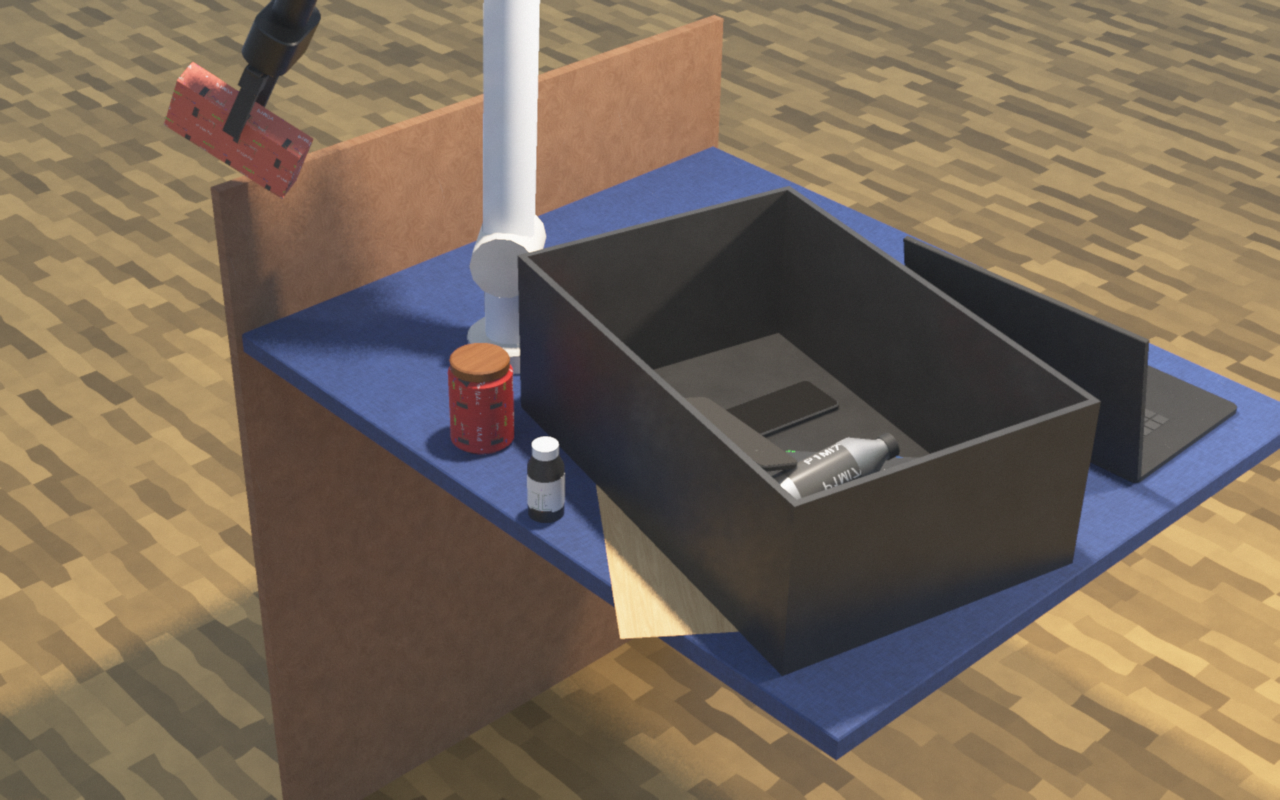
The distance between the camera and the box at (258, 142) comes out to 2.37 m.
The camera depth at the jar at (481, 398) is 2.29 m.
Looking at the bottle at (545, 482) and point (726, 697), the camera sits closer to the bottle at (545, 482).
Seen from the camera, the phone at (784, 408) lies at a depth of 2.42 m.
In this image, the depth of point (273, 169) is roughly 2.40 m.
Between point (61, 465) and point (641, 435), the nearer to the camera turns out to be point (641, 435).
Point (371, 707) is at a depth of 3.08 m.
